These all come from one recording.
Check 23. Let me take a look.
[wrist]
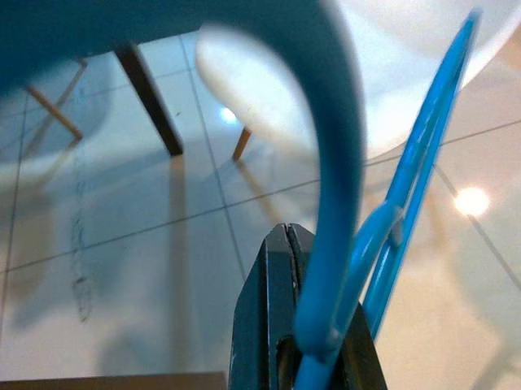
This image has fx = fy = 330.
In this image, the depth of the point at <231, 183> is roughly 86.8 centimeters.
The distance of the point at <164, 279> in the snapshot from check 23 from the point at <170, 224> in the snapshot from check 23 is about 13.7 centimeters.
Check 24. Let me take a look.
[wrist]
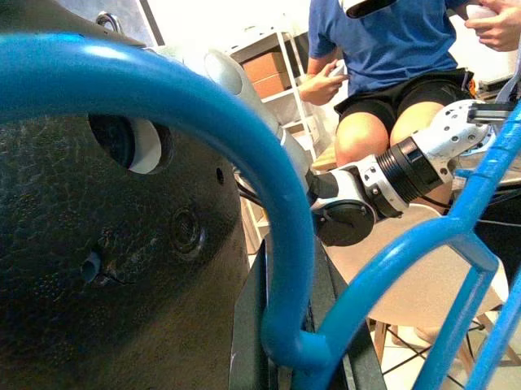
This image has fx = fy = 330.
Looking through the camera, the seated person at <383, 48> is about 94.8 centimeters away.
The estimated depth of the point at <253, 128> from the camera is 5.5 centimeters.
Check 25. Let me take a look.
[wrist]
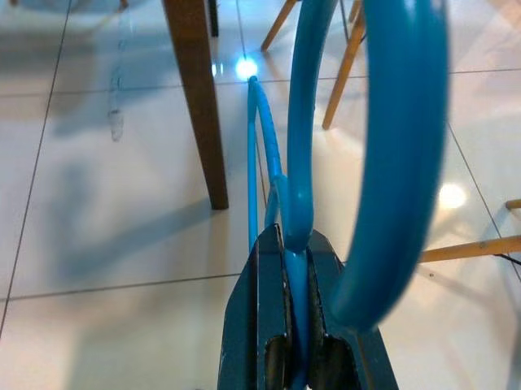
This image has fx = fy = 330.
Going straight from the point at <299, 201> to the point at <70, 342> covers 75.1 centimeters.
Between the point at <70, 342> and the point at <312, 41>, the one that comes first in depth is the point at <312, 41>.
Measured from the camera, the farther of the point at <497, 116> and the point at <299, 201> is the point at <497, 116>.
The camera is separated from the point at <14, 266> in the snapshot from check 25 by 73.5 centimeters.
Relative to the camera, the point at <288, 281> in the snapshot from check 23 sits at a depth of 7.6 centimeters.
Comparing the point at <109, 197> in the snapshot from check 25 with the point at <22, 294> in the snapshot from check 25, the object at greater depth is the point at <109, 197> in the snapshot from check 25.
